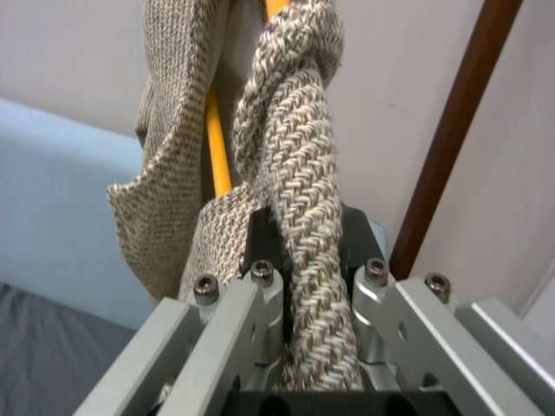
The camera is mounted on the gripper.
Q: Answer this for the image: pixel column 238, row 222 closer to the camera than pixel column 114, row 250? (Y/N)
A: Y.
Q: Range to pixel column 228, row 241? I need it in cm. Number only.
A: 13.9
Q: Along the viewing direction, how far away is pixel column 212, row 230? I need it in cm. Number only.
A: 14.7
